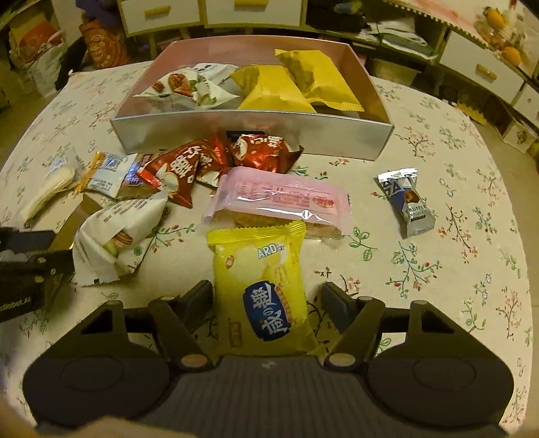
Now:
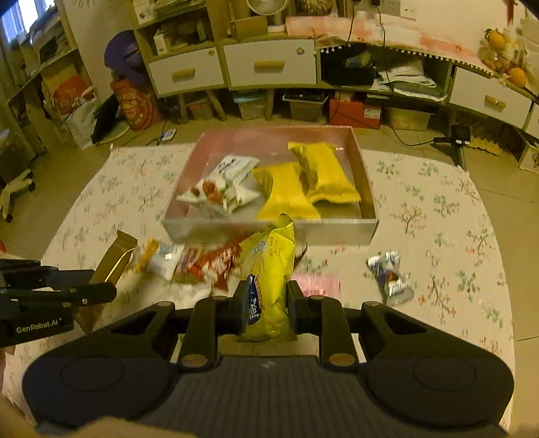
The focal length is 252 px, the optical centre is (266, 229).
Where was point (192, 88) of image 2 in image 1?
[165, 26]
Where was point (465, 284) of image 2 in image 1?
[482, 223]
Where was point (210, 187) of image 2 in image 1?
[177, 80]
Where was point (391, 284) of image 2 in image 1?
[411, 205]
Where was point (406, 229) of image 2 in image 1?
[415, 152]
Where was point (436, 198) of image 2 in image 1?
[442, 130]
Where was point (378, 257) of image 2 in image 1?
[389, 174]
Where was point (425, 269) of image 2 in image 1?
[441, 198]
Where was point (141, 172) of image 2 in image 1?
[99, 91]
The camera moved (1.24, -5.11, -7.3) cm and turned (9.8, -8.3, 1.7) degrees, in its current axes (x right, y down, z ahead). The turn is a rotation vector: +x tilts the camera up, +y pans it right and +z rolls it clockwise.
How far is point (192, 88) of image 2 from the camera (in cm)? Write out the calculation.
Same point in image 1: (165, 26)
Lens distortion: too large to triangulate
Depth by eye: about 98.9 cm
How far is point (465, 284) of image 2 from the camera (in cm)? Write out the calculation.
Same point in image 1: (482, 223)
Lens distortion: too large to triangulate
Depth by eye: about 22.9 cm
